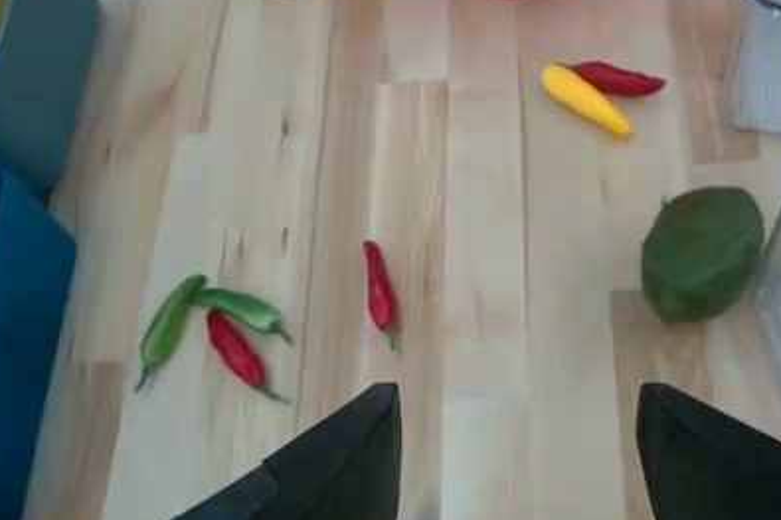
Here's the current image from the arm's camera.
To get the round green vegetable at (702, 246) sliding toward the green chili at (167, 327), which side of it do I hit, right or left, camera view?
Answer:
right
Measured horizontally, which is nearer the right border of the photo: the round green vegetable at (702, 246) or the green chili at (167, 327)?
Answer:
the round green vegetable
If an object at the centre and the small red chili at (242, 358) were listed from right to left, would the small red chili at (242, 358) be listed after or before the centre object?
Answer:
after
Zoomed in at the top of this image and scrolling down, which of the round green vegetable at (702, 246) or the green chili at (167, 327) comes into view first?
Answer:
the round green vegetable
Would shifting the gripper to the right, as the camera sees it, shrink its sideways misalignment with the small red chili at (242, 358)?
Answer:
no
